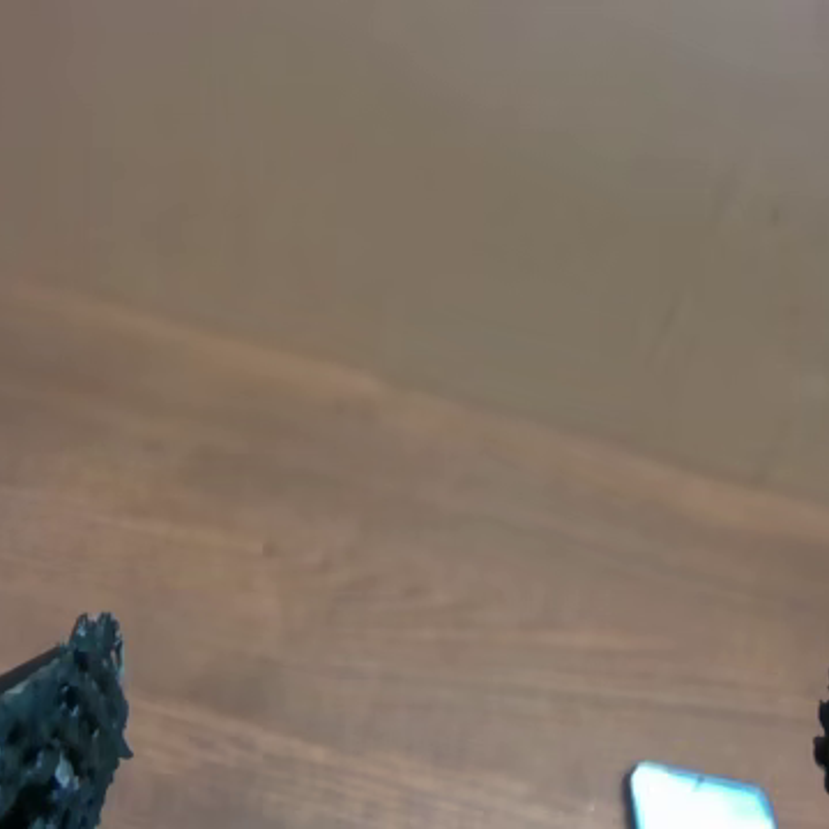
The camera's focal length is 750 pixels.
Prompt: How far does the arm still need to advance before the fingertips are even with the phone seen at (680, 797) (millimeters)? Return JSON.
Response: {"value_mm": 179}

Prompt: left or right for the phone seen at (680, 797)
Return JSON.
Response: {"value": "right"}

